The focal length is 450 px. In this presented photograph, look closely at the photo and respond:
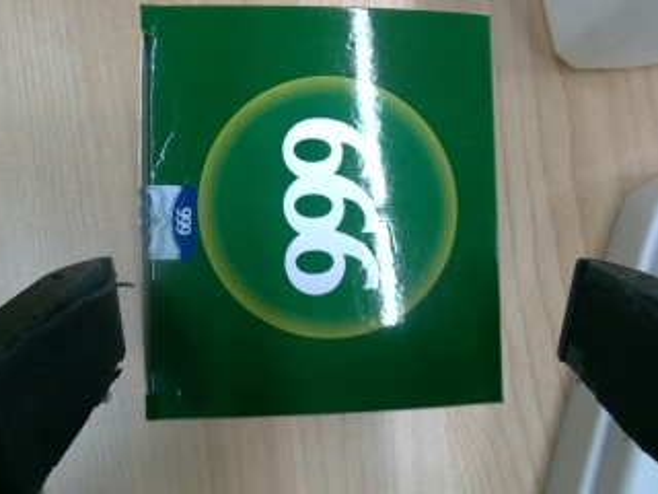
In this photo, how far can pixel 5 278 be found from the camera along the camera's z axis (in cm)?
15.2

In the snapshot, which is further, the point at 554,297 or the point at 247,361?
the point at 554,297

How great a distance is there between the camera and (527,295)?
0.587 feet

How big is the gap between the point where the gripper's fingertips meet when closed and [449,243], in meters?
0.03

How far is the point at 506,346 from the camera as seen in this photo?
17.7 cm

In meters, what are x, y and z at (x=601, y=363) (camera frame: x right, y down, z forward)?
(0.049, 0.021, 0.083)

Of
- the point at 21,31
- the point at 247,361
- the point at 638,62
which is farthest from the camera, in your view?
the point at 638,62

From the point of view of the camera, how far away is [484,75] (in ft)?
0.32

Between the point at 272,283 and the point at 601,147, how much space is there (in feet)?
0.53

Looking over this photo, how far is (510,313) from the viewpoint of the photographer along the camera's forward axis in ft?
0.58

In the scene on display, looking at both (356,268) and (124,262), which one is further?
(124,262)

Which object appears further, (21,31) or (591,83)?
(591,83)

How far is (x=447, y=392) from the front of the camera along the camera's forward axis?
0.10m

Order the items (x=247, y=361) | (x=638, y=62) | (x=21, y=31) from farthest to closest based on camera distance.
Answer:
(x=638, y=62) → (x=21, y=31) → (x=247, y=361)

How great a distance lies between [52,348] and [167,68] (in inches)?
2.27

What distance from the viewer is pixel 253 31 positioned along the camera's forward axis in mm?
91

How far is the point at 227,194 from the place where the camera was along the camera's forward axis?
9.0 cm

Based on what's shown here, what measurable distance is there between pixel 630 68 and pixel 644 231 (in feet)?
0.23

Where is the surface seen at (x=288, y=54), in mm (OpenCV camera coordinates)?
(-8, -40, 92)

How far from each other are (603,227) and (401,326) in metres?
0.13

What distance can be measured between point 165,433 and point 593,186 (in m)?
0.19

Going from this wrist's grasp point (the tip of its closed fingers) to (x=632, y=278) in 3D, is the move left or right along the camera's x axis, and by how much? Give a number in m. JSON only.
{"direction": "right", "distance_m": 0.050}

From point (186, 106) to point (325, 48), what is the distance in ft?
0.10

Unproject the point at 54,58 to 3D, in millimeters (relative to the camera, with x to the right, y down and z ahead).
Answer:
(-100, -69, 156)

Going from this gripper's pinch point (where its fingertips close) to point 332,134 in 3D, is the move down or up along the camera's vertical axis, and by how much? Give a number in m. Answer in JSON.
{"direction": "up", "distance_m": 0.030}

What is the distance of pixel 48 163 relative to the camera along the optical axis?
0.15m

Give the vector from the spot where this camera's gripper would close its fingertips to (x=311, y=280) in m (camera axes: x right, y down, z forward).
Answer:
(-0.006, 0.000, -0.021)
